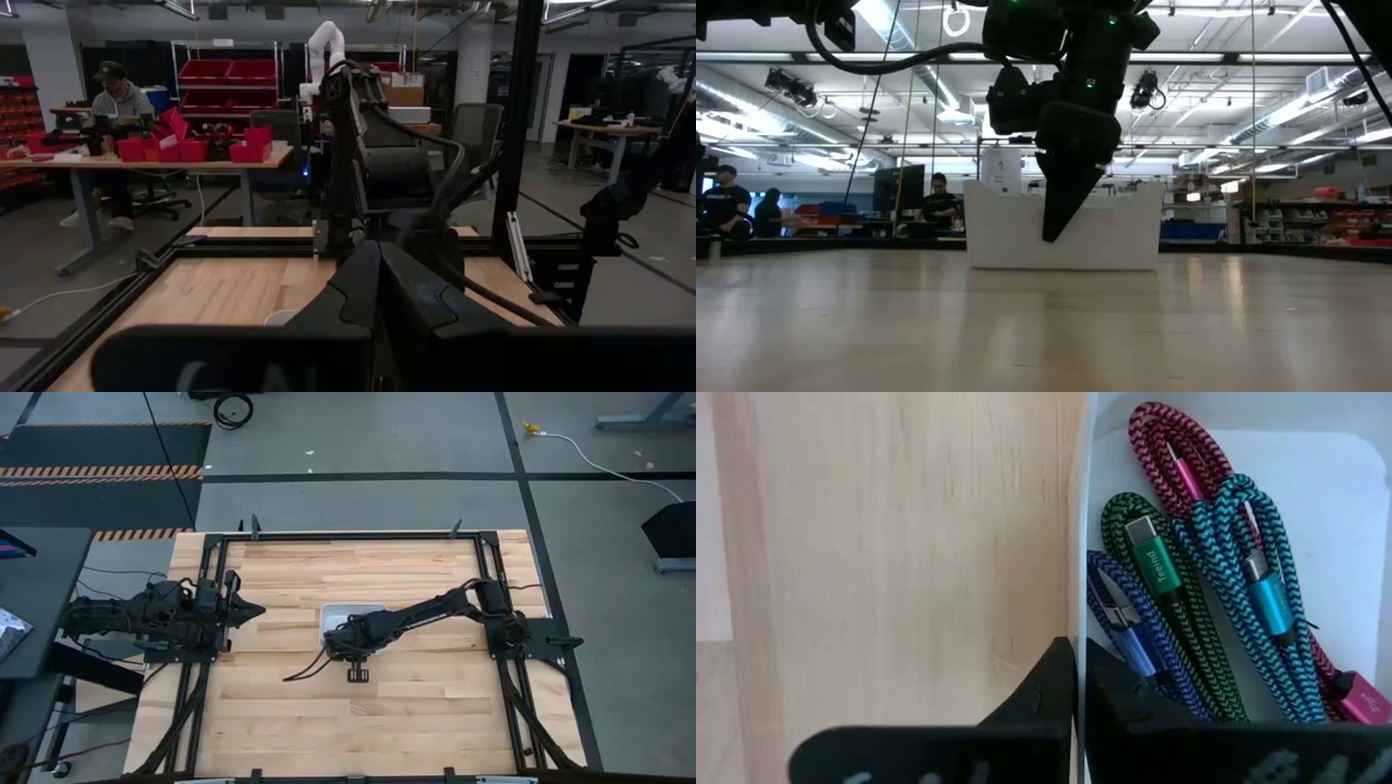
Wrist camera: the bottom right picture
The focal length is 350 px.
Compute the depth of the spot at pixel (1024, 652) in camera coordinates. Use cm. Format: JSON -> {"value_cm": 13.4}
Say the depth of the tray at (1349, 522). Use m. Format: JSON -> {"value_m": 0.133}
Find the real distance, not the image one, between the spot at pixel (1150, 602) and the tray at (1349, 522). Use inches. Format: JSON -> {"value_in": 3.3}
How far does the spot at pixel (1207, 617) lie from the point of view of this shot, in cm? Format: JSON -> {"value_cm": 13.0}
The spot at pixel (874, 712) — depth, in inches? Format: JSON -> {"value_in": 5.3}
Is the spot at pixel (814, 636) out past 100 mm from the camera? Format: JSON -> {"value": true}
